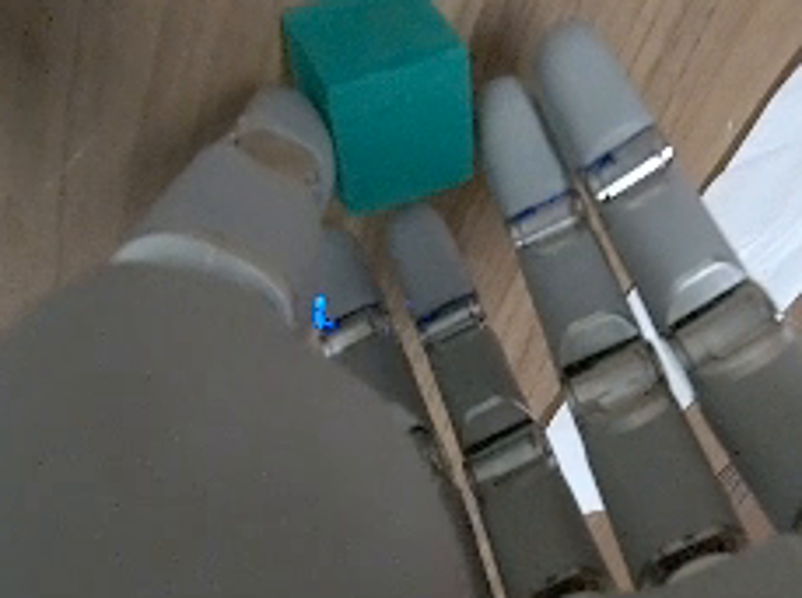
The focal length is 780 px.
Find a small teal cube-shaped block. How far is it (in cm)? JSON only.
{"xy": [372, 50], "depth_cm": 12.4}
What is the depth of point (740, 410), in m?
0.099
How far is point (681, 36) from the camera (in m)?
0.181
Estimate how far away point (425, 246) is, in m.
0.147
